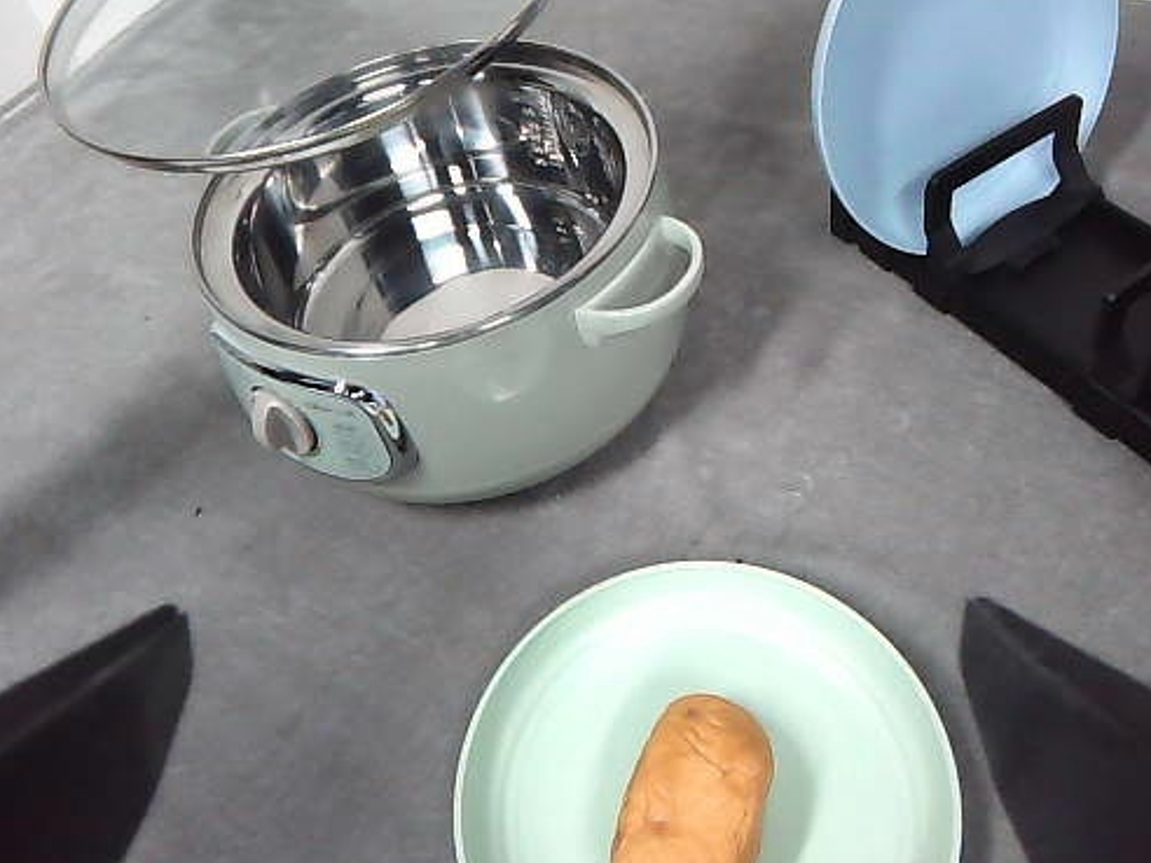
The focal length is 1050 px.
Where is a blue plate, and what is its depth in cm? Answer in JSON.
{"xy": [974, 12], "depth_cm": 57.7}
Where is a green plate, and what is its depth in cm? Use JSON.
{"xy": [862, 847], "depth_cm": 41.6}
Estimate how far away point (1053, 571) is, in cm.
48.3
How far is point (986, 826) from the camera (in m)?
0.42
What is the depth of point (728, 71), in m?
0.77
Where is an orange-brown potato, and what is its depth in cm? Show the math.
Pixel: (684, 852)
Opposite edges: (625, 801), (759, 835)
Apparent size = √((759 - 625)² + (835 - 801)²) = 138 px
True size ≈ 5.0 cm
Depth = focal length · true size / apparent size = 1050 · 5.0 / 138 = 38.0 cm
